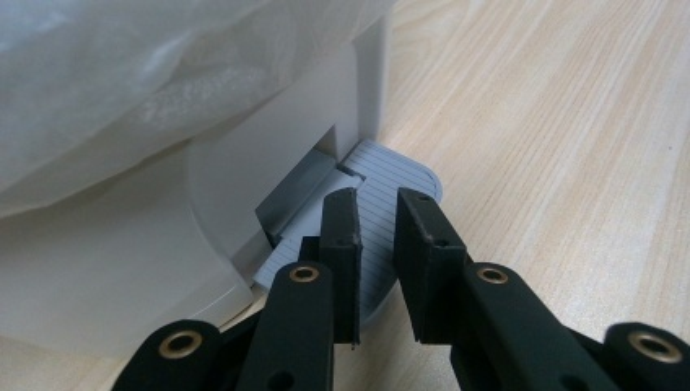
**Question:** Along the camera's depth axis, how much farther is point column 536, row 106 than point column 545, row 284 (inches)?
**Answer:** 2 inches

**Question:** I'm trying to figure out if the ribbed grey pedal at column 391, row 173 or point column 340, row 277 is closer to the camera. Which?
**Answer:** point column 340, row 277

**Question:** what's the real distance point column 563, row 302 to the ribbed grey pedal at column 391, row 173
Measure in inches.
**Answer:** 3 inches

